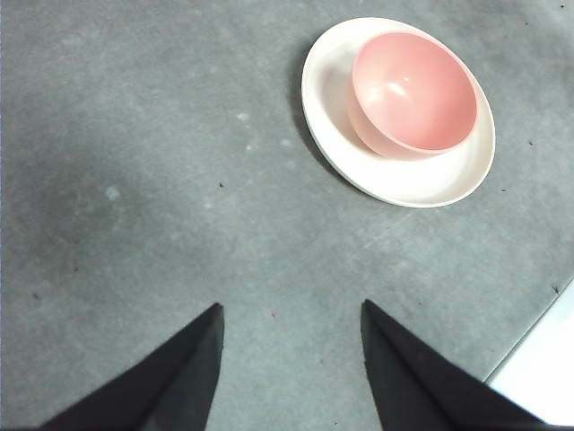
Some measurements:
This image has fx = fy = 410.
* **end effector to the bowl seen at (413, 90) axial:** 320 millimetres.
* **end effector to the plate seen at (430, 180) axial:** 278 millimetres.
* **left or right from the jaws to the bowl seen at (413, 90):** Right.
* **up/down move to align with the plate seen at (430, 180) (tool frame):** 35 millimetres down.
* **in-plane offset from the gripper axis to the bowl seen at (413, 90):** 118 millimetres to the right / 46 millimetres up.
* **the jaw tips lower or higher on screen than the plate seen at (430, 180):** Lower.
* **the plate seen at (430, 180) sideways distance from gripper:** 132 millimetres to the right.
